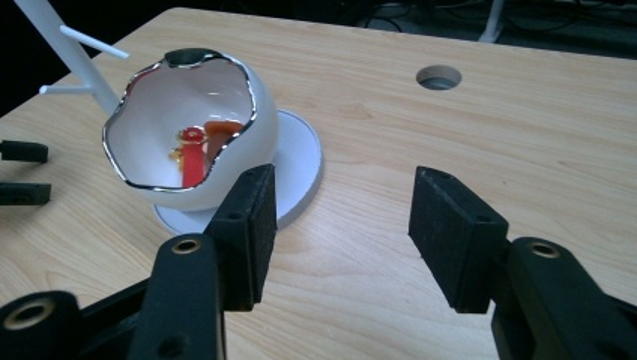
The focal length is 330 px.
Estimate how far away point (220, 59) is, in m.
0.249
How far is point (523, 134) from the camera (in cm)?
30.2
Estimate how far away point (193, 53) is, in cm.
24.8
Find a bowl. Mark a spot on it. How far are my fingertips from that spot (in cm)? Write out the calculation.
Where the fingertips would meet: at (343, 198), depth ≈ 11.2 cm
Bowl: at (191, 129), depth ≈ 31.8 cm
Ahead = object depth - fingertip depth = 31.8 - 11.2 = 20.6 cm
Right of the fingertips ≈ -13.2 cm
Down from the fingertips ≈ -5.5 cm
Distance = √(ahead² + right² + down²) = √(20.6² + (-13.2)² + (-5.5)²) = 25.1 cm
